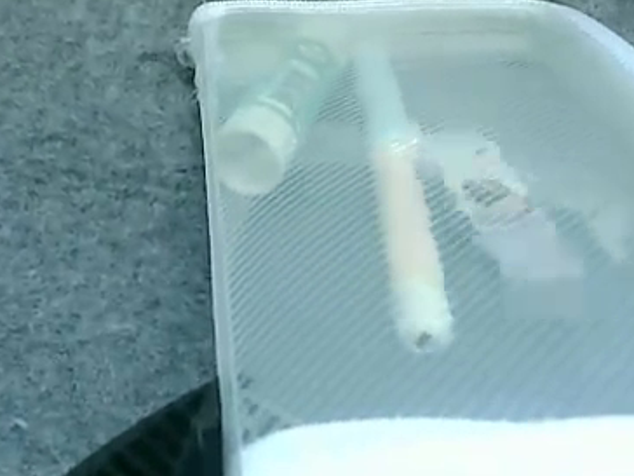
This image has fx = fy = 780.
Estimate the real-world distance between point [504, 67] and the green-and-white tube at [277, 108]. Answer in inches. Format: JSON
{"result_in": 3.0}
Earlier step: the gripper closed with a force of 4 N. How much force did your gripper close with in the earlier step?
It closed with a force of 4 N.
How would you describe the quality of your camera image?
Soft and hazy, with overexposed whites
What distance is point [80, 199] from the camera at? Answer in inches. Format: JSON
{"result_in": 10.6}
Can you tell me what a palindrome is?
A palindrome is a word or phrase that reads the same backwards as forwards, such as 'level'.
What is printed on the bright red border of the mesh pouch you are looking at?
The pouch's border is white rather than red, and no print can be seen on it.
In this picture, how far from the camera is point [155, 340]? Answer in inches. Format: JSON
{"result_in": 10.5}
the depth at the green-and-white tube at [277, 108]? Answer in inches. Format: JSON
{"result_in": 10.0}
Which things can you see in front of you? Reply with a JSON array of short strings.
["mesh pouch with a pale border", "green-and-white tube", "slim pen-like stick with a peach middle", "pale item with dark markings", "bright white area at the bottom", "black ribbed object", "grey speckled surface"]
